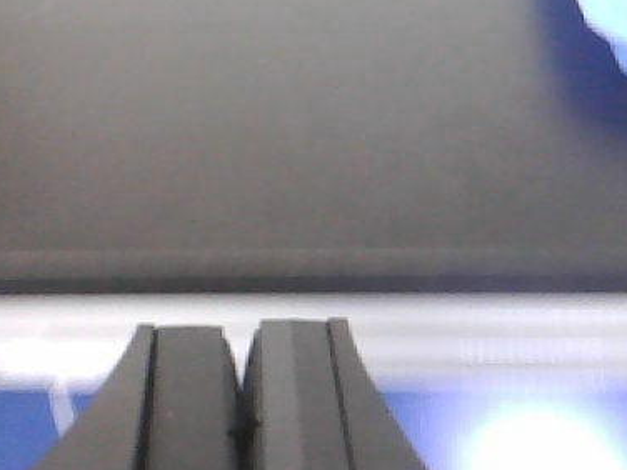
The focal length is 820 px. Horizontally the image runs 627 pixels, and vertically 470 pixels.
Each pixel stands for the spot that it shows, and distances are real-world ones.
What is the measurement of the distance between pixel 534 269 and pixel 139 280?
15.6 centimetres

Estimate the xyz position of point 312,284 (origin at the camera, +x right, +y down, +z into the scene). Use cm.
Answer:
(0.0, 2.0, 33.5)

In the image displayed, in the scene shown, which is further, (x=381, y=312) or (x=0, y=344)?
(x=0, y=344)

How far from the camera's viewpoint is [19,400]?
0.410m

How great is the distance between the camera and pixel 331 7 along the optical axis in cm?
50.5

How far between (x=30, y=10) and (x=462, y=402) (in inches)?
13.67

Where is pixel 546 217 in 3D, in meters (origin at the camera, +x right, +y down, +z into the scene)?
(0.095, -0.008, 0.352)

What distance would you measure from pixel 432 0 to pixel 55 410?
12.76 inches

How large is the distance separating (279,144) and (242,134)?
0.066ft

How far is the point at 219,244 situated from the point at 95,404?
9.47 inches

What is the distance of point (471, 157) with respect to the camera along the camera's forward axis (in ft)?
1.256

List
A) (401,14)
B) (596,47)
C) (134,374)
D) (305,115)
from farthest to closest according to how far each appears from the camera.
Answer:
(401,14), (596,47), (305,115), (134,374)

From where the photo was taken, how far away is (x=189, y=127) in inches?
15.75

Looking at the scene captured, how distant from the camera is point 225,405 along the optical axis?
0.331 ft

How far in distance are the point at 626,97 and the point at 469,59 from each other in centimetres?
8.1

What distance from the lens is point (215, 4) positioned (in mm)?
511

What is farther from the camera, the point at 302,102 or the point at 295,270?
the point at 302,102

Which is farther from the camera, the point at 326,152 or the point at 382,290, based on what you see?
the point at 326,152

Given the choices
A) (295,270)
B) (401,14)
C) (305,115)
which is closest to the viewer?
(295,270)

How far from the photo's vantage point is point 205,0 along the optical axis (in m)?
0.513

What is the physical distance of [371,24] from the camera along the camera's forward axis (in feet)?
1.594

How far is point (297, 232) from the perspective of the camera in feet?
1.121

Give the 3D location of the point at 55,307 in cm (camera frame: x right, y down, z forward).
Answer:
(-10.9, 3.1, 34.4)
